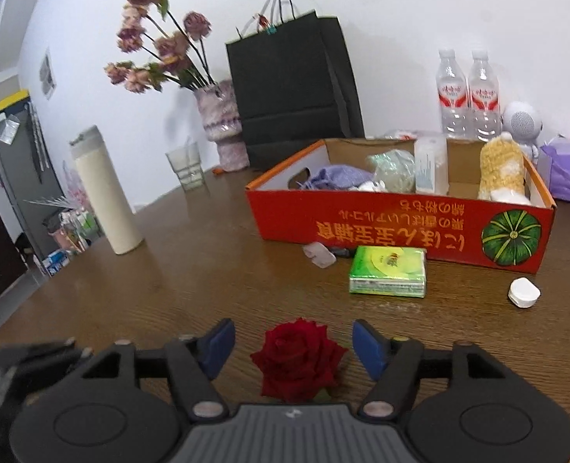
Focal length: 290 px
1. Which one's nearer, point (98, 191) or point (157, 185)?
Point (98, 191), by the look of it.
2. Estimate how far from the lens point (69, 109) is.
Estimated at 53.1 inches.
3. Depth reading at point (188, 206)?
Estimated at 22.8 inches.
4. How far would I have to move to get from point (518, 97) to point (69, 109) in a straight line?
Roughly 83.8 inches in a straight line.
5. Find the distance between point (440, 155) and the camera.
Estimated at 12.3 inches.
6. How far are point (440, 155) and point (113, 120) from each other?
I'd say 53.9 inches.
7. Find the distance between point (113, 120) and the camera.
Estimated at 44.5 inches.
8. Estimate the camera's range to point (518, 97).
About 15.0 inches.
